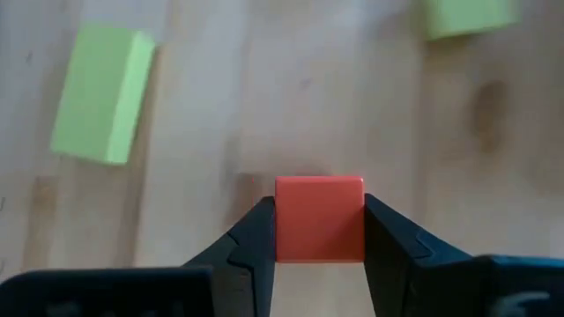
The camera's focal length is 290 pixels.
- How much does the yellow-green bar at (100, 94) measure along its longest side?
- It comes to about 2.3 in.
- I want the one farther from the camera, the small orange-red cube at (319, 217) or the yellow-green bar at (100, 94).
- Looks like the yellow-green bar.
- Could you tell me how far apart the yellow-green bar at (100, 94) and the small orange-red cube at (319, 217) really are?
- Around 4.2 in.
